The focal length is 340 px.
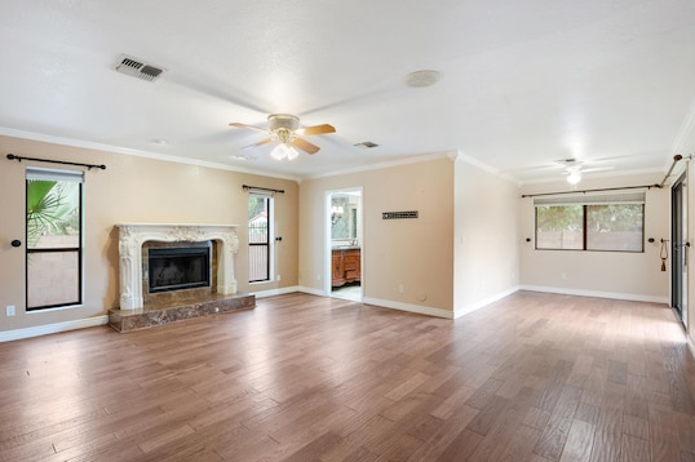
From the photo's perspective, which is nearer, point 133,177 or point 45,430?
point 45,430

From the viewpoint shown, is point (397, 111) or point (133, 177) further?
point (133, 177)

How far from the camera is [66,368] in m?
3.21

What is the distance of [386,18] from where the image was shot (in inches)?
80.5

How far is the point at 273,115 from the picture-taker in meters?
3.56

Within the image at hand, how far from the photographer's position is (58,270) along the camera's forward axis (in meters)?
4.71

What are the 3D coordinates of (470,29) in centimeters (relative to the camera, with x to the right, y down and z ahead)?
(75, -124, 216)

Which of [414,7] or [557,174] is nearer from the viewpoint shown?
[414,7]

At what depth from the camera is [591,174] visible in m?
7.44

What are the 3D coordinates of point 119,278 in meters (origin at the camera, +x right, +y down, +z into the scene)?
(-3.39, 0.70, 4.94)

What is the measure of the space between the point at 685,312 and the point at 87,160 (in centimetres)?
856

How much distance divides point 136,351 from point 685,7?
5220mm

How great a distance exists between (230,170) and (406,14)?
505cm

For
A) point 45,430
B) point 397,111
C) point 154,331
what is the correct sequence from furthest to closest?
point 154,331 → point 397,111 → point 45,430

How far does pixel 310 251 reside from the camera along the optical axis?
294 inches

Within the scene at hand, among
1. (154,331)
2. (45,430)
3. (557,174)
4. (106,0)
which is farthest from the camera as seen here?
(557,174)

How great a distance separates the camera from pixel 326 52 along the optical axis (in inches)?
94.4

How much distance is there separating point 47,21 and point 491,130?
13.9 feet

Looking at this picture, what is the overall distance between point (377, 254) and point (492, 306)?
7.52 ft

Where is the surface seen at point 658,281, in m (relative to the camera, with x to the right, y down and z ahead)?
(5.89, 0.97, 6.87)

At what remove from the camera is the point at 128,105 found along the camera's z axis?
3.30 meters

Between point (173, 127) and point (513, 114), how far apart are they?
380 cm

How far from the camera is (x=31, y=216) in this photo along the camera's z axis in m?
4.45
